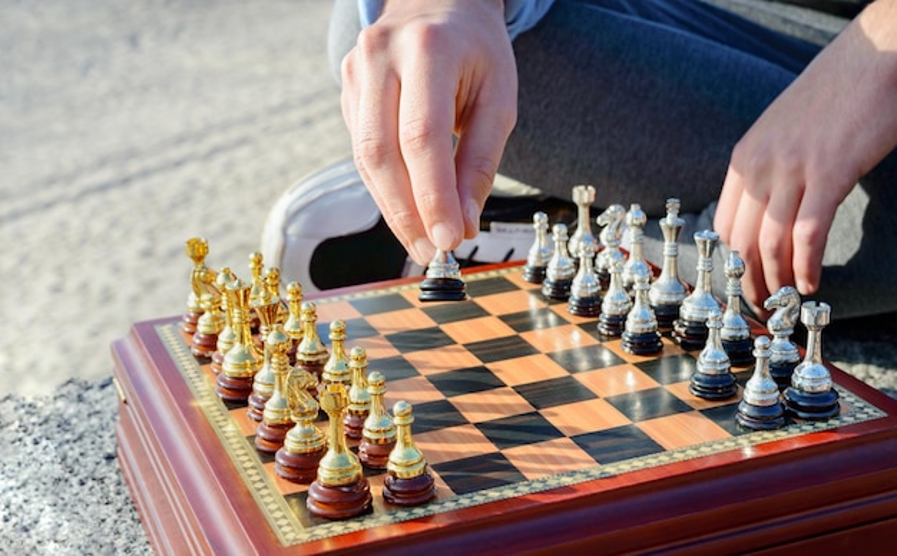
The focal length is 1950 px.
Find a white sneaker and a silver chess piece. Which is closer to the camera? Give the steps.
White sneaker: at (367, 247), depth ≈ 126.1 cm
Silver chess piece: at (669, 271), depth ≈ 100.4 cm
Compare the depths: 100.4 < 126.1
Closer to the camera: silver chess piece
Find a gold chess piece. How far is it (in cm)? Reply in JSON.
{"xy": [338, 467], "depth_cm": 79.1}
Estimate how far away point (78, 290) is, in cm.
146.3
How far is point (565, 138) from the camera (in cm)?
120.9
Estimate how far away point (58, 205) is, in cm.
167.8
